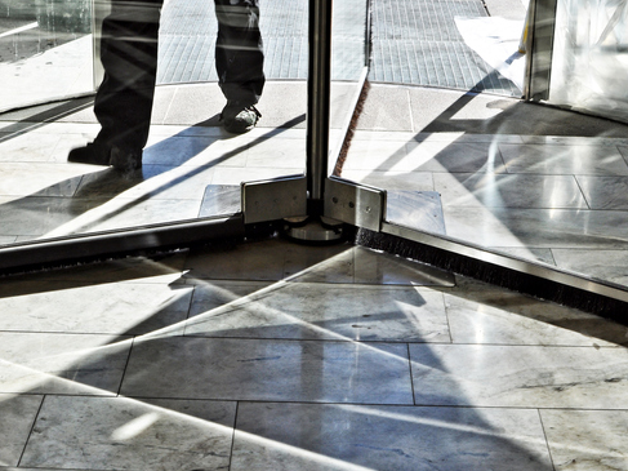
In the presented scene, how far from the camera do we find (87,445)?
2310mm

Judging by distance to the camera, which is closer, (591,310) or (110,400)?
(110,400)

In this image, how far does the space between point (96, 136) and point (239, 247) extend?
1.94 feet

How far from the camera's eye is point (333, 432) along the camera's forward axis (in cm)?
239

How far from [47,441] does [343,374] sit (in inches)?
28.9

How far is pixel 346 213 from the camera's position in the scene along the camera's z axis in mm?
3337

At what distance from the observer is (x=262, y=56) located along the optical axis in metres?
3.12

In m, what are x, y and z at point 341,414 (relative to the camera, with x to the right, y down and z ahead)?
(0.06, 0.41, 2.46)

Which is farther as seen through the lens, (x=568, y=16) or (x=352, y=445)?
(x=568, y=16)

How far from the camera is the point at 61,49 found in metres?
2.84

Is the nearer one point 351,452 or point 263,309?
point 351,452

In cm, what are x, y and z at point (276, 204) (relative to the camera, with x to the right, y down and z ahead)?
(-12, -10, 333)

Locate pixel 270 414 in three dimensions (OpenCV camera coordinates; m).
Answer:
(-0.10, 0.41, 2.45)

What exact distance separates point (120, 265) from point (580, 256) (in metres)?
1.32

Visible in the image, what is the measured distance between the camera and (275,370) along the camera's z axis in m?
2.63

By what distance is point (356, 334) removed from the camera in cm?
281

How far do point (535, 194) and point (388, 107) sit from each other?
0.51 metres

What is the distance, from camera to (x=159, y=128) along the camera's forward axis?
312cm

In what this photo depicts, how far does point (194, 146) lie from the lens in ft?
10.4

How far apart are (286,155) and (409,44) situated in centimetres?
50

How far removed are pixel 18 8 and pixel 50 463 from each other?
1196mm
